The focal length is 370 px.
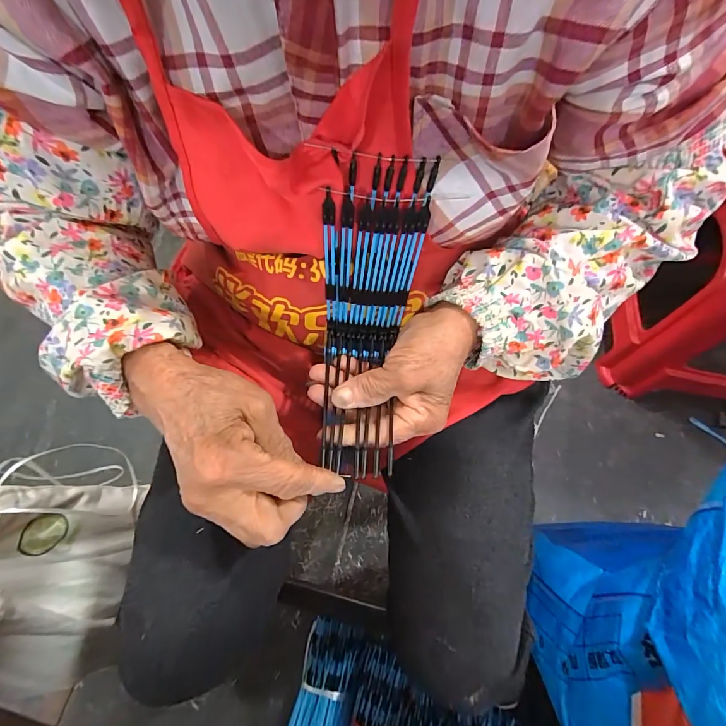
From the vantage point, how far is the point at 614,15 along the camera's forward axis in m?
0.15

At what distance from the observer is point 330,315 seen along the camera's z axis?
291 mm

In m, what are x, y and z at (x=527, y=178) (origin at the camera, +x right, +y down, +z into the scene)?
(0.093, -0.104, 0.207)

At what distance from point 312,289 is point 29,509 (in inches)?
16.92

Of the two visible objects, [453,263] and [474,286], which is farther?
[453,263]

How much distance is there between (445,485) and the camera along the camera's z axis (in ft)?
1.00

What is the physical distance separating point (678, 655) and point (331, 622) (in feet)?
1.97

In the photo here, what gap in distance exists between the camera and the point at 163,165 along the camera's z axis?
0.23 m

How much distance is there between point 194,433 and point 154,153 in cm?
17.1

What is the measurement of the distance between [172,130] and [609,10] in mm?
205

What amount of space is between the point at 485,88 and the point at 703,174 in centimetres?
16.9

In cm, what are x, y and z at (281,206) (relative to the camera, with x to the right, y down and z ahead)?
(-5.0, -9.5, 22.4)

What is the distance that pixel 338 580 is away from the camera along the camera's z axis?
0.82 metres

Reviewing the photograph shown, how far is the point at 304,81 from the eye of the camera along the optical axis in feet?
0.57

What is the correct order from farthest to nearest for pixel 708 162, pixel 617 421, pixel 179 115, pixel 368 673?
pixel 617 421 > pixel 368 673 > pixel 708 162 > pixel 179 115

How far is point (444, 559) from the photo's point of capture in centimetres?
28.8

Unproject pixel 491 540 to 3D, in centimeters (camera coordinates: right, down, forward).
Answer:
(10.0, 13.8, 28.6)

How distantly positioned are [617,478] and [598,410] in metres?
0.17

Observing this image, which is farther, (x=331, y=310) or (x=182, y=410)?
(x=331, y=310)

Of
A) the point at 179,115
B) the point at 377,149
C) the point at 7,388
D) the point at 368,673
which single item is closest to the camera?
the point at 179,115

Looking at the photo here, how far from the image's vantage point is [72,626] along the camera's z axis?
0.46m

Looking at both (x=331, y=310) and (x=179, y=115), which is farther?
(x=331, y=310)

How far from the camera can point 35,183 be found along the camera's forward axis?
0.778ft
